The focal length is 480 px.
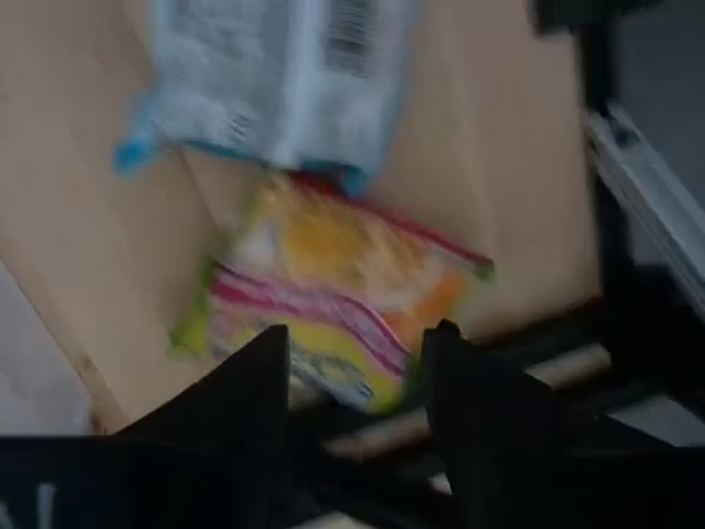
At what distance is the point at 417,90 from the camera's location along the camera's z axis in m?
0.226

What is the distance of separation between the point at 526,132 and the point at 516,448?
0.210 m

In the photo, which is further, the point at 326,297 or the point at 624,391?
the point at 624,391

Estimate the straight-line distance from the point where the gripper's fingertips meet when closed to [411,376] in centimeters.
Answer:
15.5

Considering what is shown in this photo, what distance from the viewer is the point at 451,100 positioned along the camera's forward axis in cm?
23.1

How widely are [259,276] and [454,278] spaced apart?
9.9 centimetres

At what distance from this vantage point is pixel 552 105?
0.243 metres

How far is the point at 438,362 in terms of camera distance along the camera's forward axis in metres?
0.094

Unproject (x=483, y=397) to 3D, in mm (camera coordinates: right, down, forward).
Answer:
(21, 21, 76)

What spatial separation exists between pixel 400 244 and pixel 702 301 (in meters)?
0.129

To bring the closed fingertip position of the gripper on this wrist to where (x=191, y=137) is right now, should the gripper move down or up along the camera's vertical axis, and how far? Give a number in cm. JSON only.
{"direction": "up", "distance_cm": 7.0}

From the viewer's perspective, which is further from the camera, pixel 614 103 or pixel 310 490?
pixel 614 103

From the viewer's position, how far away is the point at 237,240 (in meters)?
0.211

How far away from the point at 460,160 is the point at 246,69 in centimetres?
11.6

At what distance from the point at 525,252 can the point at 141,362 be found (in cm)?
21.4

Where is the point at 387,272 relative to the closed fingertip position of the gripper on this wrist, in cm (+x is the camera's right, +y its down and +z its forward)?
(1.3, -1.6, 11.5)

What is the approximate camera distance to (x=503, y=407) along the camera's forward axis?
7.1cm

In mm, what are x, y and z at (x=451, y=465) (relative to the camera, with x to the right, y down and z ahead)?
(18, 37, 89)

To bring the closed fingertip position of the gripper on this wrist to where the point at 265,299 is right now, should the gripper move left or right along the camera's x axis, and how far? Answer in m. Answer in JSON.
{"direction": "left", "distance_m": 0.042}

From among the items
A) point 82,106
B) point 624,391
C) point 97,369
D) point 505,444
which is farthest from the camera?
point 624,391

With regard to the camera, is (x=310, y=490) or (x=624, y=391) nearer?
(x=310, y=490)

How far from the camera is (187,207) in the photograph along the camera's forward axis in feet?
0.717

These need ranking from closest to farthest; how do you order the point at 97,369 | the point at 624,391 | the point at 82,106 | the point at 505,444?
the point at 505,444
the point at 82,106
the point at 97,369
the point at 624,391

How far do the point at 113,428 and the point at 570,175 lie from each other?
27.9cm

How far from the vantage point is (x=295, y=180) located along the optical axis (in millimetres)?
205

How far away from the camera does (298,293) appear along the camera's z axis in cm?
21.5

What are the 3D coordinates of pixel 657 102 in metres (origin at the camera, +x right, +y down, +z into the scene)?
(0.156, -0.083, 0.254)
